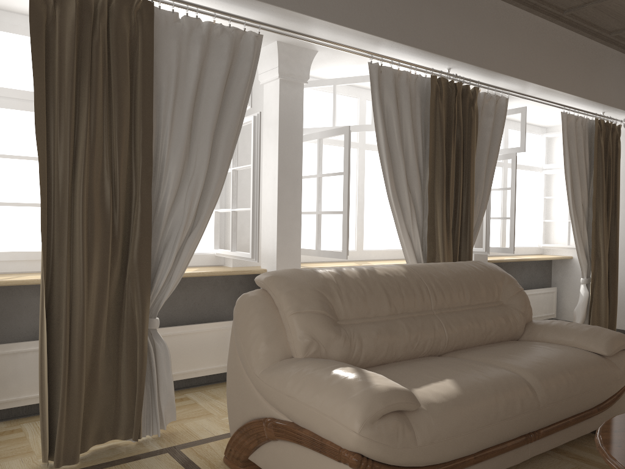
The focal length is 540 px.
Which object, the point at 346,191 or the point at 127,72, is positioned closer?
the point at 127,72

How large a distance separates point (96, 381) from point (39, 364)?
10.4 inches

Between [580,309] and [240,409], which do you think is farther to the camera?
[580,309]

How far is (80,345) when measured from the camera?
245cm

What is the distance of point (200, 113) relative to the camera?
293 centimetres

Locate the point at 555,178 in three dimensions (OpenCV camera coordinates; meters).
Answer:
(2.83, -0.66, 6.31)

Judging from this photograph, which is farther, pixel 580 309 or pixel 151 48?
pixel 580 309

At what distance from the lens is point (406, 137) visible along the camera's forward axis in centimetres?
384

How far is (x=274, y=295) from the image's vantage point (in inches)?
97.4

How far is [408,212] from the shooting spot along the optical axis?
3.85 m

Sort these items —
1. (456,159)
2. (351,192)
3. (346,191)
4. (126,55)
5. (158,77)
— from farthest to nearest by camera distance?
(351,192)
(456,159)
(346,191)
(158,77)
(126,55)

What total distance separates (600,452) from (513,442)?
21.5 inches

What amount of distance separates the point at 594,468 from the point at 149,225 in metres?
2.41

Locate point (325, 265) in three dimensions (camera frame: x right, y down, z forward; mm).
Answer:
(95, 238, 4105)

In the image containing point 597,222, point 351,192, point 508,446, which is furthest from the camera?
point 597,222

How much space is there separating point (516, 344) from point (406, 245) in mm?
1128

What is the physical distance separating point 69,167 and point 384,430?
5.76 ft

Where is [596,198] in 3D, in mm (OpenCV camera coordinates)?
(2788, -357, 5323)

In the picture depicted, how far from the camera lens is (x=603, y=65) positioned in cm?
512

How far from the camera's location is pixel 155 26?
2736 millimetres

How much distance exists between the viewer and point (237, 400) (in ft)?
8.07

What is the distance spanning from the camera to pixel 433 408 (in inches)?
80.1

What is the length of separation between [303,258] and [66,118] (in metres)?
2.29
